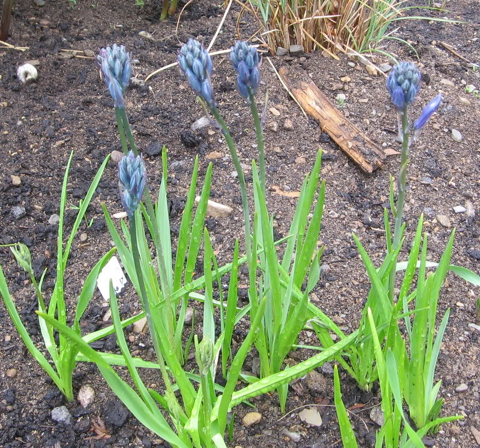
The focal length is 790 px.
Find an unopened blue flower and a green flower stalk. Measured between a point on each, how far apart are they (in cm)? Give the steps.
Unopened blue flower: at (197, 69), depth ≈ 58.0 cm
Green flower stalk: at (202, 87), depth ≈ 58.4 cm
Offset in the image plane ≈ 1.3 cm
Depth offset = 58.4 − 58.0 = 0.4 cm
Total distance = √(offset in the image plane² + depth offset²) = √(1.3² + 0.4²) = 1.4 cm
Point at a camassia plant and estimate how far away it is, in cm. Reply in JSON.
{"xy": [262, 236], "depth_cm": 73.8}
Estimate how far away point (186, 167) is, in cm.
104.8
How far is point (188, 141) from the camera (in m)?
1.07
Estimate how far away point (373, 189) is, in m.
1.02
